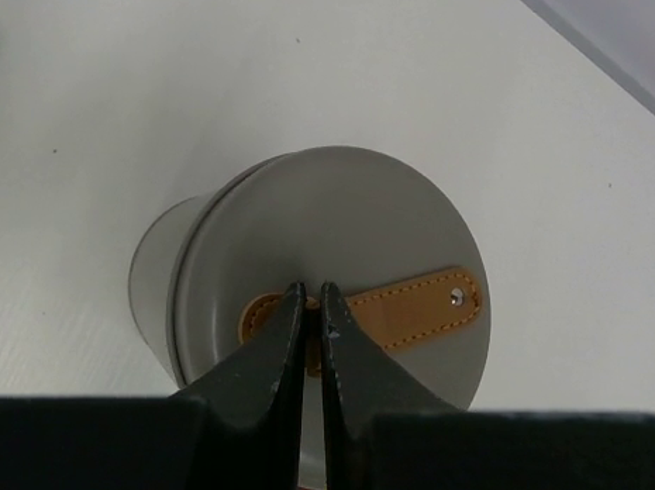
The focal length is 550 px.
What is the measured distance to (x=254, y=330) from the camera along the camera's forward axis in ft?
0.496

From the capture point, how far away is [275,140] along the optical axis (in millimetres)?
340

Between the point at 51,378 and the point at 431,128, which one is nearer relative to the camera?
the point at 51,378

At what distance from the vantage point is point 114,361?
0.988 ft

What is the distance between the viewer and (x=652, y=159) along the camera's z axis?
48.9 cm

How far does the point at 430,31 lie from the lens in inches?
15.32

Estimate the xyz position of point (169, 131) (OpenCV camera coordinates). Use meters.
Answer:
(-0.091, -0.065, 0.313)

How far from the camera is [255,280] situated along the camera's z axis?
0.152 meters

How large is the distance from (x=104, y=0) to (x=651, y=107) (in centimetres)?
46.6

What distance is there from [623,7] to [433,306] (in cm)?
38.7

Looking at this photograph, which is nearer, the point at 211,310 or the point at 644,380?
the point at 211,310

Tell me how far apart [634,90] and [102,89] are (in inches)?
17.70

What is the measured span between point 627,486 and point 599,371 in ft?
1.582

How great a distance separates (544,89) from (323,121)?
0.655 feet

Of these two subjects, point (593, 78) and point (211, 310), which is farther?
point (593, 78)

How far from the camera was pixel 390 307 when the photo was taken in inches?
6.54

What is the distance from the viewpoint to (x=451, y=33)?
0.397 meters

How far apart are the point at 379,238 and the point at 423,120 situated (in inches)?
9.51

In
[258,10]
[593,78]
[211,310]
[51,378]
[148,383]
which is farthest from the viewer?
[593,78]

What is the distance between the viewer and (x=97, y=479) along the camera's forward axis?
1.25 inches

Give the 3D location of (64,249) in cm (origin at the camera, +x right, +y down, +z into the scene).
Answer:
(-13.9, 0.3, 29.0)

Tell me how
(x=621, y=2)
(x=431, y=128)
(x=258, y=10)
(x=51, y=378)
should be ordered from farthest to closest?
(x=621, y=2) → (x=431, y=128) → (x=258, y=10) → (x=51, y=378)

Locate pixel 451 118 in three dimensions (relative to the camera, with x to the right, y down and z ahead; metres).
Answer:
(0.090, -0.092, 0.397)
